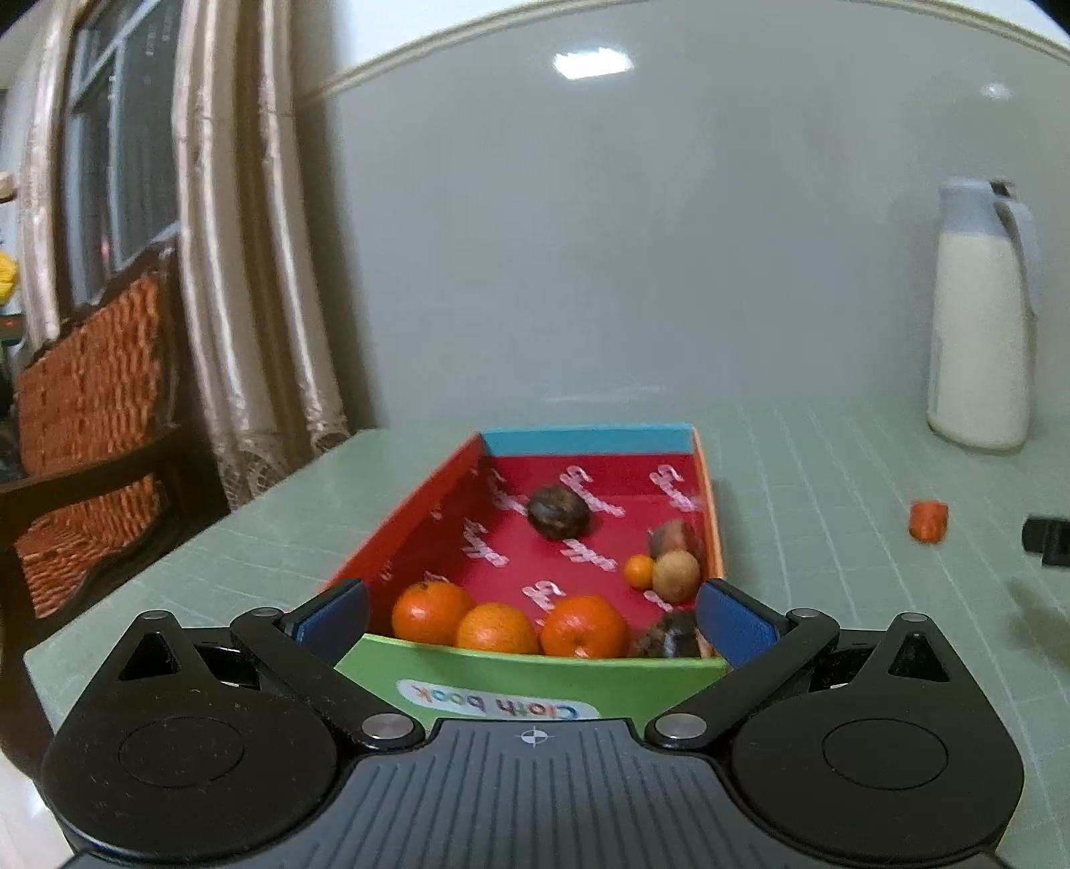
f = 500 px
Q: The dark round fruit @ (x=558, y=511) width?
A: roughly 4.5 centimeters
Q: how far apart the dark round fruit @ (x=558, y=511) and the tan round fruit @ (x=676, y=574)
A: roughly 10.1 centimeters
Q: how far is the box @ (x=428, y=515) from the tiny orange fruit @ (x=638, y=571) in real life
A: roughly 13.1 centimeters
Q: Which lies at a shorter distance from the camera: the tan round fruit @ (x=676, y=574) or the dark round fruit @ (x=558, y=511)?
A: the tan round fruit
